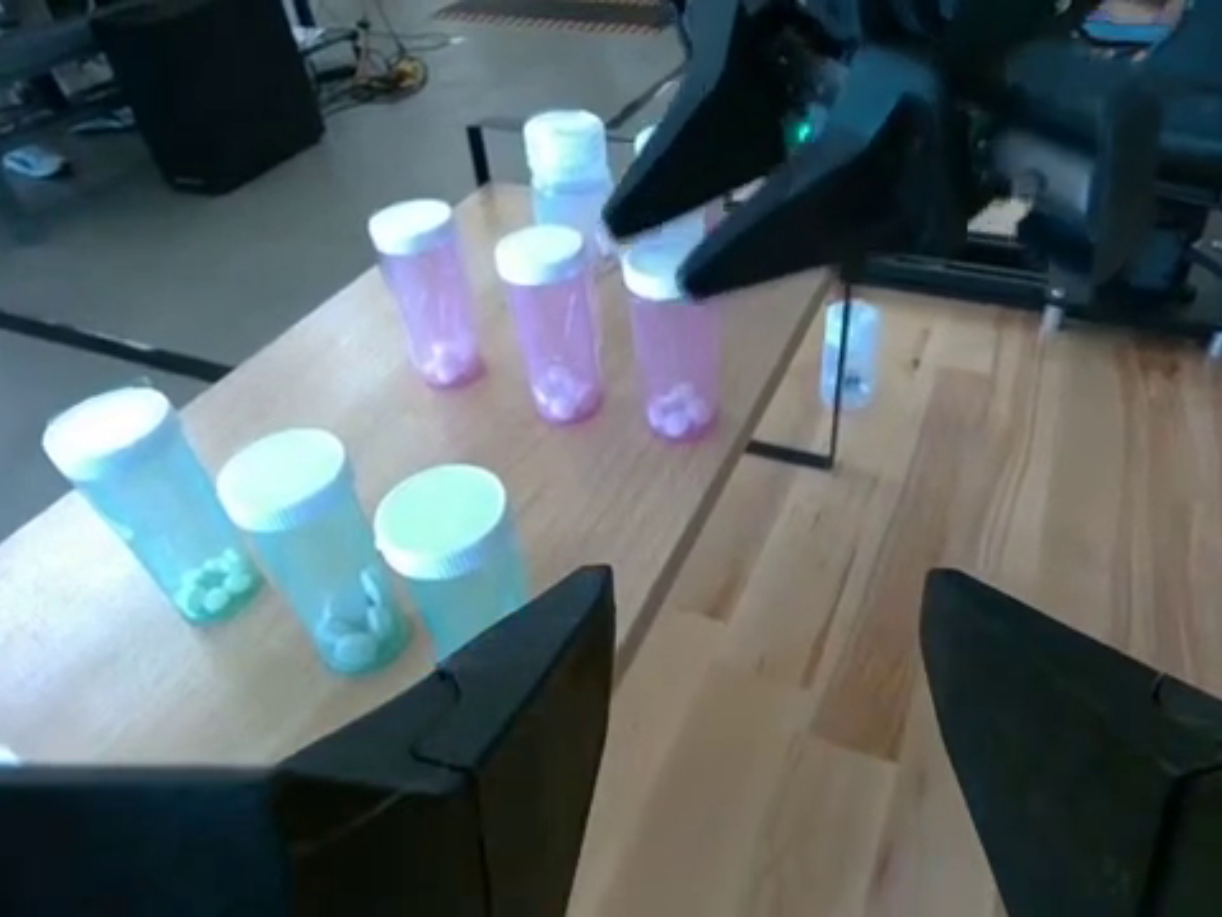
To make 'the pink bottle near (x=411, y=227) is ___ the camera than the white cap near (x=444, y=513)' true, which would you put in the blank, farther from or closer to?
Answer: farther from
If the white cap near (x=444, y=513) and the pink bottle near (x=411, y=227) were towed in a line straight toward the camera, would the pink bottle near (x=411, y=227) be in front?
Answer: no
